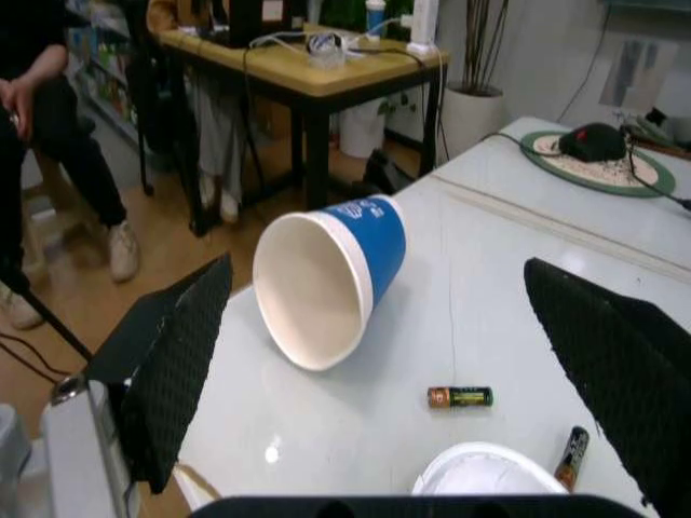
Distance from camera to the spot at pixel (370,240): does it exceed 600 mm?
no
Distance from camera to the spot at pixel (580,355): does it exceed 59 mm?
yes
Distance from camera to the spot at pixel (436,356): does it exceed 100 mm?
yes
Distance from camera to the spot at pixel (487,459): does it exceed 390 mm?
no
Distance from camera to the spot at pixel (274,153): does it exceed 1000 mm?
yes
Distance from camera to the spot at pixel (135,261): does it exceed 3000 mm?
no
